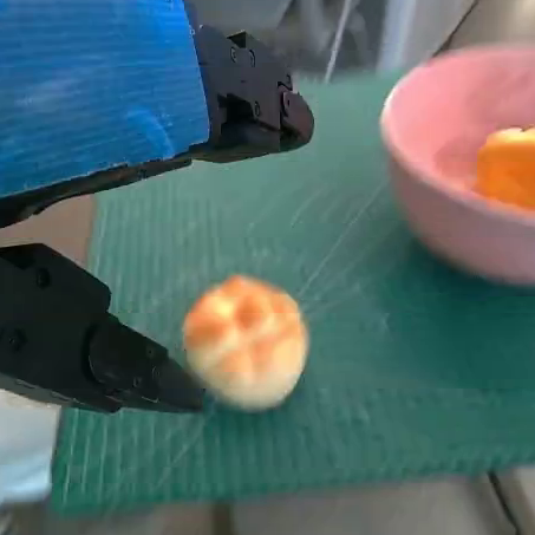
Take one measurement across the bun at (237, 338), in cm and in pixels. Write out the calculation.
Physical size ≈ 7.3 cm
Endpoints: (186, 313), (302, 371)
Size in the image = √((302 - 186)² + (371 - 313)²) = 130 px
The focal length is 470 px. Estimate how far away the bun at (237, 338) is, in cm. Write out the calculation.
Depth = focal length · physical size / size in the image = 470 · 7.3 / 130 = 26.4 cm
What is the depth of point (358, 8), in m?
1.191
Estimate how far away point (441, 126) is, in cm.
35.8
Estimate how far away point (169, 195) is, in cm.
41.6
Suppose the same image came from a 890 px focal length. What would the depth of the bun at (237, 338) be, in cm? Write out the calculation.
Depth = focal length · physical size / size in the image = 890 · 7.3 / 130 = 50.0 cm
